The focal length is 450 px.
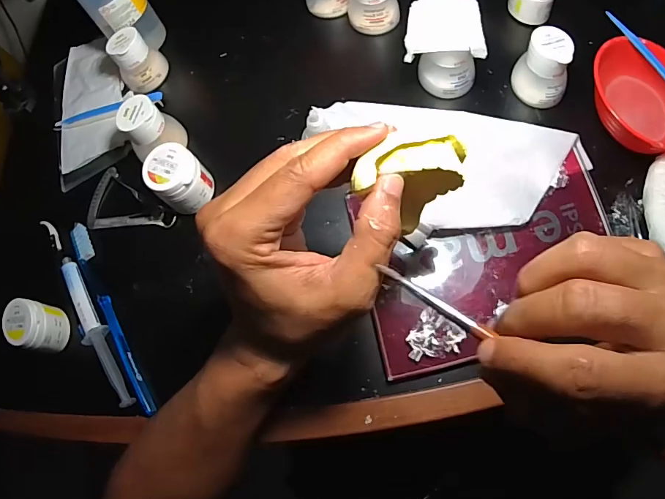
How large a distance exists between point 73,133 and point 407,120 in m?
0.342

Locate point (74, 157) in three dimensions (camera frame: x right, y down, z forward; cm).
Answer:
(-26.5, -8.9, 40.1)

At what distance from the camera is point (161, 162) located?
0.327 metres

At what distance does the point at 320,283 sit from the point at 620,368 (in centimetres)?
13.2

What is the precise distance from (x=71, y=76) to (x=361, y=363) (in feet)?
1.462

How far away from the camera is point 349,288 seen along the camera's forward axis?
201mm

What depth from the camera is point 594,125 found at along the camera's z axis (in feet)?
1.090

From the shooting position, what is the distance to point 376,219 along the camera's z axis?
198 millimetres

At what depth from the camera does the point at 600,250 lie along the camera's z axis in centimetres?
14.7

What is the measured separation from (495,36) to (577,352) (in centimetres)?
35.8

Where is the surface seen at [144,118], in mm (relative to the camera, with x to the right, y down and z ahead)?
(-154, -105, 334)

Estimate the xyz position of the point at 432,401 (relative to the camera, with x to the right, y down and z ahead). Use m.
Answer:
(0.071, 0.109, 0.303)

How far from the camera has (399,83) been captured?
1.399 ft

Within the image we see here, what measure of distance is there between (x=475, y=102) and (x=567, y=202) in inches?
4.81

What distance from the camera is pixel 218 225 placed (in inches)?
7.48

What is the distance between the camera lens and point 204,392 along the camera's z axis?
0.241 meters

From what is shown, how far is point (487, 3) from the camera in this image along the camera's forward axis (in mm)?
386

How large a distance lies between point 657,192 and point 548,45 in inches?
5.75
